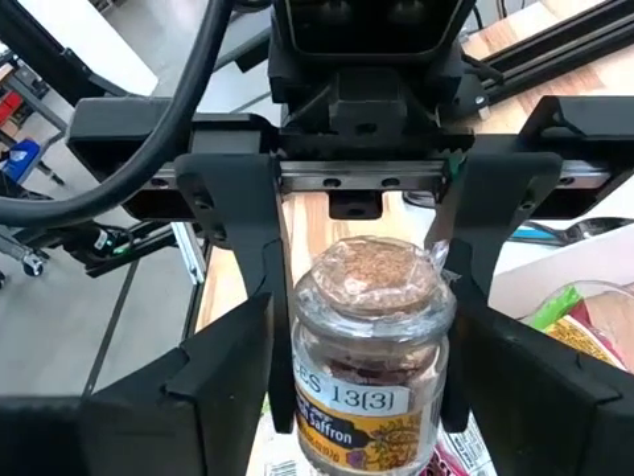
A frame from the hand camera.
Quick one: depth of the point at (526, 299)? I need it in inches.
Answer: 12.8 inches
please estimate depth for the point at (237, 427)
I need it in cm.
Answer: 7.6 centimeters
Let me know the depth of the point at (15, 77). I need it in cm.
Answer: 346.7 centimeters
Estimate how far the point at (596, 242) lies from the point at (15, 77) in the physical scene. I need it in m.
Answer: 4.317 meters
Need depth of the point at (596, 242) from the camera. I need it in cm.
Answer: 27.8 centimeters
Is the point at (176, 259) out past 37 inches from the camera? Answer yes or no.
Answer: yes
